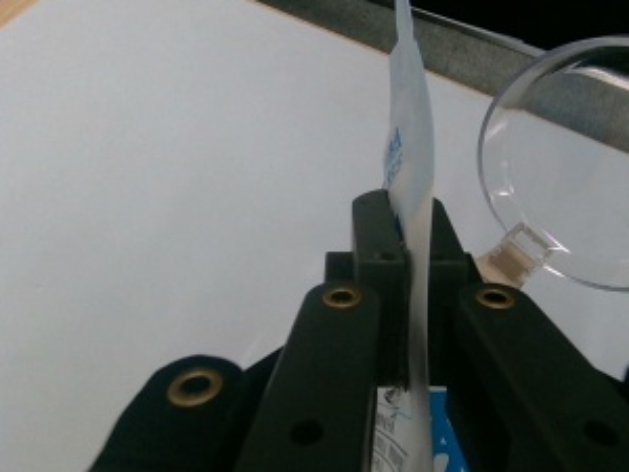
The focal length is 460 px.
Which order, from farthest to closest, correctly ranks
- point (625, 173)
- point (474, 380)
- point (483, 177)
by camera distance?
point (625, 173), point (483, 177), point (474, 380)

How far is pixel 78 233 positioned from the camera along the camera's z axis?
275 millimetres

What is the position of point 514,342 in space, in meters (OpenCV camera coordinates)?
(0.029, 0.016, 0.064)

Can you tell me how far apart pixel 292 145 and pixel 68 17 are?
0.667ft

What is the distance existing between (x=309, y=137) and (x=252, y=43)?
10.2 centimetres

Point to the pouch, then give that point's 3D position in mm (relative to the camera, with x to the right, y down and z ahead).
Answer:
(411,177), at (21, -13, 96)

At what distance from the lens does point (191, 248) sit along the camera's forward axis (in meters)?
0.27

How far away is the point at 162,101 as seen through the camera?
1.069 ft

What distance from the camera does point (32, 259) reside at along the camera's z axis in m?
0.27

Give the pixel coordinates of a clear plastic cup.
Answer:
[623, 160]

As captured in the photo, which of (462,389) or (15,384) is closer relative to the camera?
(462,389)

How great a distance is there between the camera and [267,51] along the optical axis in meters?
0.36

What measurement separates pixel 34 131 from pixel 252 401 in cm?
31.0

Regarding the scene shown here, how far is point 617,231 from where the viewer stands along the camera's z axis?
0.29m

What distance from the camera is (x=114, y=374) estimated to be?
23.8 cm

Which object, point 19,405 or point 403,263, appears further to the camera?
point 19,405

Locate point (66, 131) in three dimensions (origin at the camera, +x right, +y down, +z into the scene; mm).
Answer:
(-158, -67, 310)

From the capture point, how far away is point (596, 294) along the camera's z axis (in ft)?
0.90

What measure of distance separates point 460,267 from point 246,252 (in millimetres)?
199
